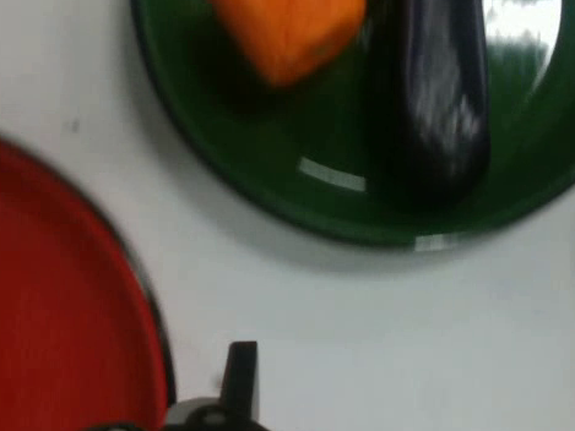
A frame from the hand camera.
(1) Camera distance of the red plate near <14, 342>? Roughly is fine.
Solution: 13 inches
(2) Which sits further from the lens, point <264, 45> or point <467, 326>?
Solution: point <467, 326>
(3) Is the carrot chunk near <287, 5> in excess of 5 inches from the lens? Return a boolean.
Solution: true
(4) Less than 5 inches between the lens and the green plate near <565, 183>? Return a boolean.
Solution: false
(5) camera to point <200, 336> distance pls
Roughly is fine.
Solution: 13 inches
